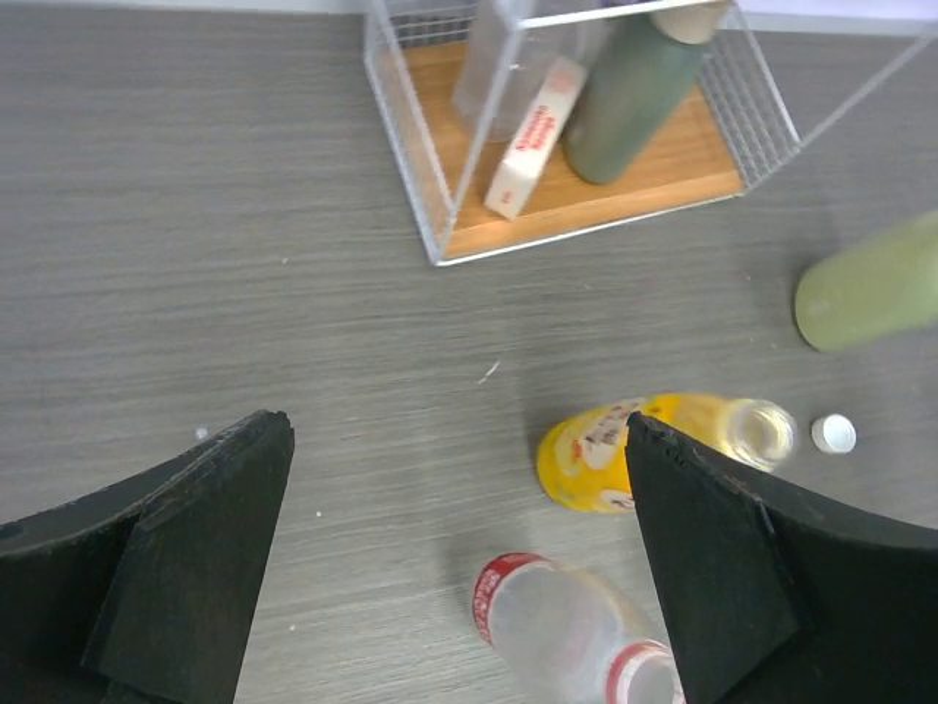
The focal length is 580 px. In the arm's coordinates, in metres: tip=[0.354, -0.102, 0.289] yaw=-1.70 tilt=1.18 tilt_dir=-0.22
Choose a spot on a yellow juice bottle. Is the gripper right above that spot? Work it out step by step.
Yellow juice bottle: at (581, 455)
Going straight down, the gripper lands at: (383, 489)
Error right in the picture ≈ 0.110 m
Error up in the picture ≈ 0.015 m
Picture right, in the arm's axes = (cos(yaw), sin(yaw)) = (cos(-1.70), sin(-1.70)) = (-0.129, -0.992)
Picture up, in the arm's axes = (-sin(yaw), cos(yaw)) = (0.992, -0.129)
Move = error right × picture right + error up × picture up = 0.110 × (-0.129, -0.992) + 0.015 × (0.992, -0.129) = (0.001, -0.111) m
Goal = tip + move = (0.354, -0.102) + (0.001, -0.111) = (0.355, -0.213) m
Distance to move = √(0.001² + (-0.111)²) = 0.111 m
Lined up (within 0.02 m)? 0.111 ≥ 0.02, so no
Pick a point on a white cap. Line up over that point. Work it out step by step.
White cap: at (831, 431)
Going straight down, the gripper lands at: (383, 489)
Error right in the picture ≈ 0.361 m
Error up in the picture ≈ 0.046 m
Picture right, in the arm's axes = (cos(yaw), sin(yaw)) = (cos(-1.70), sin(-1.70)) = (-0.129, -0.992)
Picture up, in the arm's axes = (-sin(yaw), cos(yaw)) = (0.992, -0.129)
Move = error right × picture right + error up × picture up = 0.361 × (-0.129, -0.992) + 0.046 × (0.992, -0.129) = (-0.001, -0.364) m
Goal = tip + move = (0.354, -0.102) + (-0.001, -0.364) = (0.353, -0.466) m
Distance to move = √((-0.001)² + (-0.364)²) = 0.364 m
Lined up before moving (within 0.02 m)? 0.364 ≥ 0.02, so no
